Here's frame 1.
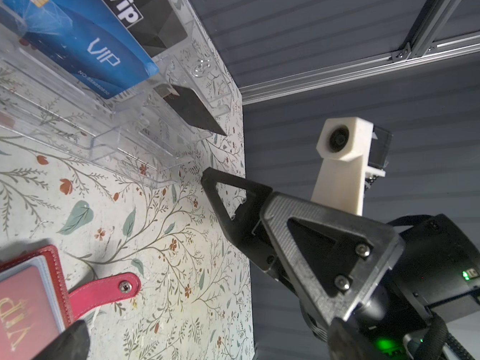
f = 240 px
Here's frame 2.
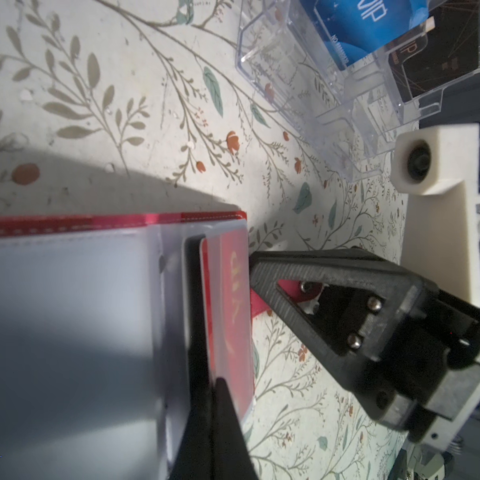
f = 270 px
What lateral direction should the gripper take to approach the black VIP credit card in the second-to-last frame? left
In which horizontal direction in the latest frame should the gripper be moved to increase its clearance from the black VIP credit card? left
